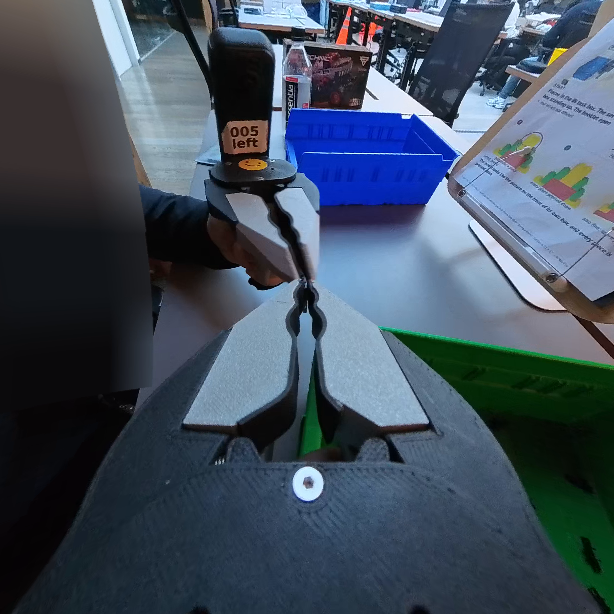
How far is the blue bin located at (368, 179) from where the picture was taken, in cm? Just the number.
47.3
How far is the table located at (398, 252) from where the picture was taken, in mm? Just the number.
439
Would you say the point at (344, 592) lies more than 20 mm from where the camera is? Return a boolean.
True
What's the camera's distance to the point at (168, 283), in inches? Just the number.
14.4
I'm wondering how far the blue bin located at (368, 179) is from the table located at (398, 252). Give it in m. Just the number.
0.152
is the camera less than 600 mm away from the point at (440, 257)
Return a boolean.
True
